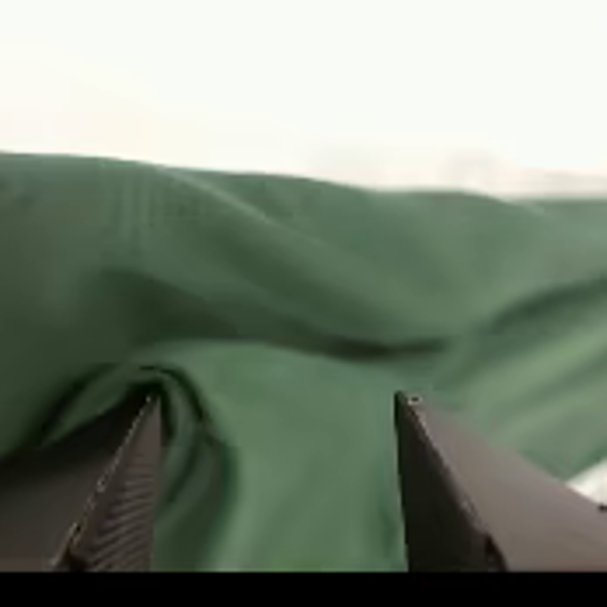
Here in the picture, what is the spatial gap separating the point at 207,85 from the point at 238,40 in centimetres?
1.5

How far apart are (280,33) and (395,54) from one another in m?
0.052

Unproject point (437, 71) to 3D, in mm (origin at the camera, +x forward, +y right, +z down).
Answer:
(281, 45, -78)

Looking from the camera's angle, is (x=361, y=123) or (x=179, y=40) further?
(x=361, y=123)

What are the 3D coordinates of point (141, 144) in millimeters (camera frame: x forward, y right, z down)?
(202, -39, -38)

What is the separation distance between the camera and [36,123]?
0.596 ft

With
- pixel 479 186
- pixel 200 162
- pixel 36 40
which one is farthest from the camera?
pixel 479 186

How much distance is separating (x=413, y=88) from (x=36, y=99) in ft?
0.447

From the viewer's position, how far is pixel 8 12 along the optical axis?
16.9 cm

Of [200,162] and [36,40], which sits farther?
[200,162]

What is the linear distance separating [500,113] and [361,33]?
0.304 feet

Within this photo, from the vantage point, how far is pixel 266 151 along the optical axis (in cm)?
23.4

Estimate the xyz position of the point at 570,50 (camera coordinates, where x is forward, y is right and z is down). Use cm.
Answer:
(34.3, 10.9, -10.4)

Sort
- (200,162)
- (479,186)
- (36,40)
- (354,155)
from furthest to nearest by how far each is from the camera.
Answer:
(479,186) → (354,155) → (200,162) → (36,40)

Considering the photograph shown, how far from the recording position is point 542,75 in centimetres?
33.3

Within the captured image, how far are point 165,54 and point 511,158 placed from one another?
0.588 feet

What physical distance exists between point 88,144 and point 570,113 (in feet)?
0.785

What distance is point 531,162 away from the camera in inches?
13.81

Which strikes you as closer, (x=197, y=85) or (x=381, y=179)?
(x=197, y=85)

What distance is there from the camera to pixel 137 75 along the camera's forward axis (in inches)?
7.72

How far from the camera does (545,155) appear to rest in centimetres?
35.8

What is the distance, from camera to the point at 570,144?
0.371 meters

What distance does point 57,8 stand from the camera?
0.578 ft
